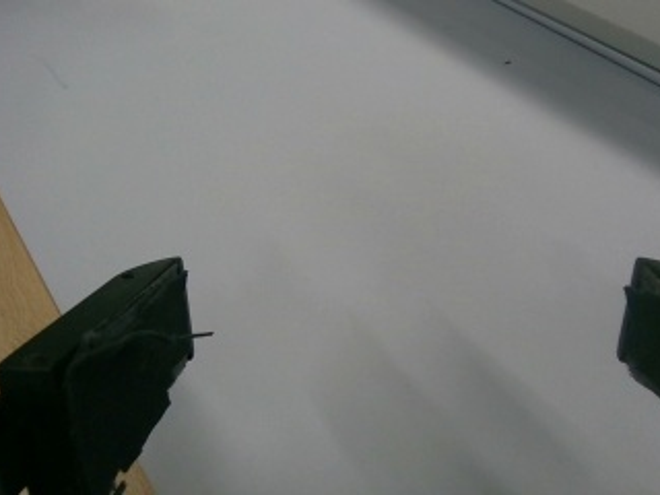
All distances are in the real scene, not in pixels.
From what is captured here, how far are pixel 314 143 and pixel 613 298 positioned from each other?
12.4 cm

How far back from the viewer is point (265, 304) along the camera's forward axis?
0.15 m

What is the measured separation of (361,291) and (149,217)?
86 mm

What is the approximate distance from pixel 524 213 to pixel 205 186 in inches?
4.79

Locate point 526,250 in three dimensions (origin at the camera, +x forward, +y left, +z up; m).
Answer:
(0.151, -0.069, -0.001)

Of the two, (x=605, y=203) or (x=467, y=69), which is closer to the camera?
(x=605, y=203)

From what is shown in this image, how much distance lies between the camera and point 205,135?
0.634 ft

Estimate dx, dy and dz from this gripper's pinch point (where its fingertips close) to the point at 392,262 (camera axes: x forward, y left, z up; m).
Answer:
(0.042, -0.004, 0.001)

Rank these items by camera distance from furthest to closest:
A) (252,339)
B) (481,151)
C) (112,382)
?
(481,151) > (252,339) > (112,382)

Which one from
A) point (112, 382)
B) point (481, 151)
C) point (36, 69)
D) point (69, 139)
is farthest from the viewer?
point (36, 69)

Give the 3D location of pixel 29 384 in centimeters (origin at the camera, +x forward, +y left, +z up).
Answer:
(5.9, 3.7, -1.7)

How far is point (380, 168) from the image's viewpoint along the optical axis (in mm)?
176

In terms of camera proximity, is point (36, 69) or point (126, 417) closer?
point (126, 417)

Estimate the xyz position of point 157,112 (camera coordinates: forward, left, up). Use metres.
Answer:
(0.203, 0.075, 0.060)

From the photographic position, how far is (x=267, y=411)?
0.13 meters

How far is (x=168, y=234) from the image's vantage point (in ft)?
0.55

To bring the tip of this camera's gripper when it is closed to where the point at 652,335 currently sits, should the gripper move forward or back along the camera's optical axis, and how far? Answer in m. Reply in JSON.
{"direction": "back", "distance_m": 0.037}

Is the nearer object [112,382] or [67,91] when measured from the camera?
[112,382]

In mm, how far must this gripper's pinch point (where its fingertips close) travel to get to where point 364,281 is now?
41

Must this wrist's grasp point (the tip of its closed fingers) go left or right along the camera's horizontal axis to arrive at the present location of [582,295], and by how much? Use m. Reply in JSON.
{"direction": "right", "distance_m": 0.065}

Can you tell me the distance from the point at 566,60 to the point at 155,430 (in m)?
0.22

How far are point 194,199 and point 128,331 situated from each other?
0.364ft

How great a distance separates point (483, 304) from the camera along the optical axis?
5.62 inches

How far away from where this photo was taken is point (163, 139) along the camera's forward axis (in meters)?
0.19

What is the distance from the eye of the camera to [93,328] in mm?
67

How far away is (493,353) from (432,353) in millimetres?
19

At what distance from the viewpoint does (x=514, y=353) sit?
0.438ft
